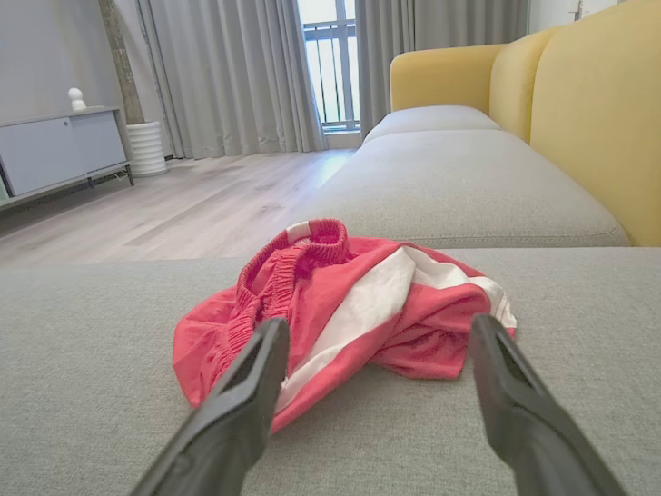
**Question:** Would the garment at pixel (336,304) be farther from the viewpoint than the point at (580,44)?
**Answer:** No.

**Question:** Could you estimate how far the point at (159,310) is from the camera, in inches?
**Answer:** About 15.8 inches.

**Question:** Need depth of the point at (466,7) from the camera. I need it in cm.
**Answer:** It's about 339.1 centimetres away.

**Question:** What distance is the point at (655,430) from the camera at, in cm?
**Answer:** Looks like 21.1 centimetres.

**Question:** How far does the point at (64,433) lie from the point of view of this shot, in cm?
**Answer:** Close to 26.7 centimetres.

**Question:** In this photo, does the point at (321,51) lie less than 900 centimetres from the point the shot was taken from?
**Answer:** Yes.

